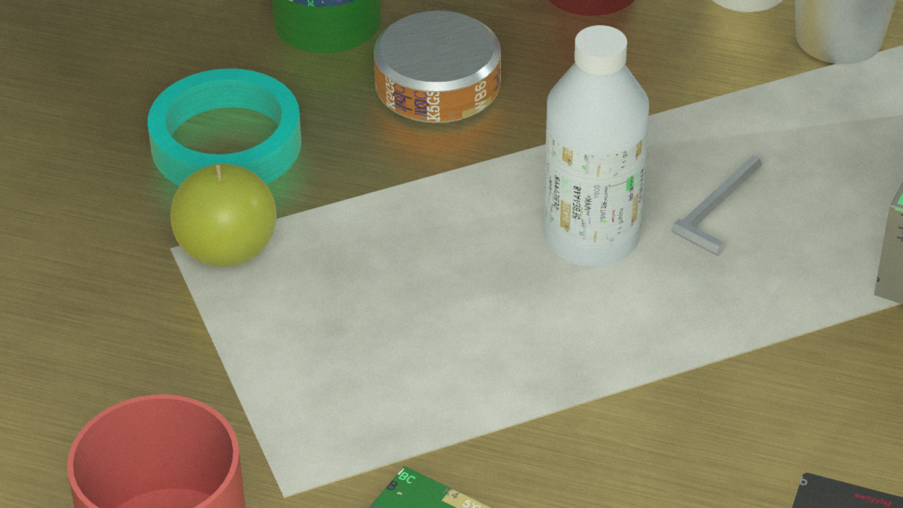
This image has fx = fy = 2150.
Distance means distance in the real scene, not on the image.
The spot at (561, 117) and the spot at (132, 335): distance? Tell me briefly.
It's about 0.29 meters.
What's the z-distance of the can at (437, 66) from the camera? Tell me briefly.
It's 1.42 meters away.
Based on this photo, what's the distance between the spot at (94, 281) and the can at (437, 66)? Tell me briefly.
Just about 0.27 meters.
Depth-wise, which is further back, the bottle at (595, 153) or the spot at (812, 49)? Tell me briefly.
I'd go with the spot at (812, 49).
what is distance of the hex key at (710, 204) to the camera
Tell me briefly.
1.36 meters.
